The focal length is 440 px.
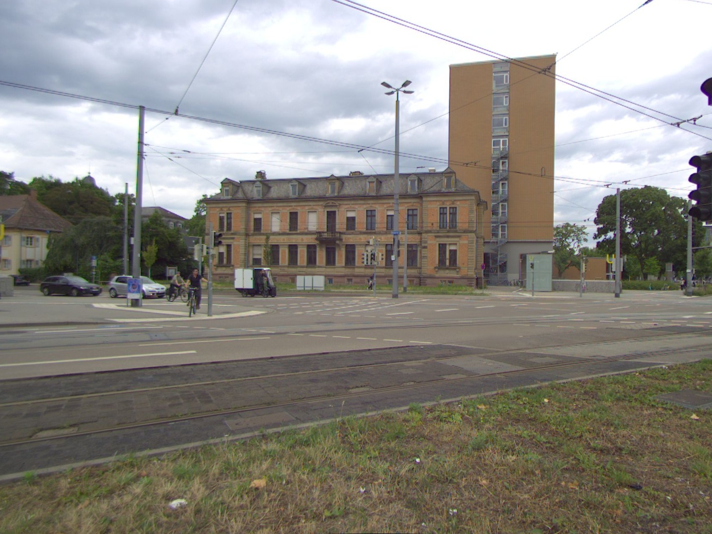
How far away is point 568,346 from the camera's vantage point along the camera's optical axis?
29.9 ft

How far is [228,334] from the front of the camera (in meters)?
10.9

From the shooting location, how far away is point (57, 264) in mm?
60427

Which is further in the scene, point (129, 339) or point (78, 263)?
point (78, 263)

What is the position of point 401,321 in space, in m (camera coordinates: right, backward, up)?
(1.48, -14.03, -1.68)

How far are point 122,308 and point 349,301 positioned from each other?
10405mm

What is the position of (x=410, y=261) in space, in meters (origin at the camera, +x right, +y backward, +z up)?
(6.70, -52.92, 0.67)

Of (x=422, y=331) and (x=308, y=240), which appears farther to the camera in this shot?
(x=308, y=240)

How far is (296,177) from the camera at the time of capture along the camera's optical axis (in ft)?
192

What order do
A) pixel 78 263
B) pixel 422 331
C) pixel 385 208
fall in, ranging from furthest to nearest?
pixel 78 263 > pixel 385 208 > pixel 422 331

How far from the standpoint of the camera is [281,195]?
5706 centimetres

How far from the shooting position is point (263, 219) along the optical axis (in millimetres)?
58549

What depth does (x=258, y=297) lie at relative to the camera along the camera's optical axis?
91.7 ft

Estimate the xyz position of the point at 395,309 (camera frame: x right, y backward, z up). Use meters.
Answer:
(1.73, -18.79, -1.75)

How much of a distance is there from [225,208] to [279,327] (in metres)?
50.5

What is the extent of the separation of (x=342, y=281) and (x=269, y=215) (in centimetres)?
1321

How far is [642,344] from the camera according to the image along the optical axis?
9.53 metres

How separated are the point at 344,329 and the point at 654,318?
39.0 feet

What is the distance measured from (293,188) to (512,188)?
37.7m

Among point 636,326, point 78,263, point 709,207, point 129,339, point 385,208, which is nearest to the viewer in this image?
point 709,207

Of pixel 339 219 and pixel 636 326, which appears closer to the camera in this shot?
pixel 636 326

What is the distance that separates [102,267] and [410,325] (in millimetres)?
56482

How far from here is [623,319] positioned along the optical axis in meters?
15.2
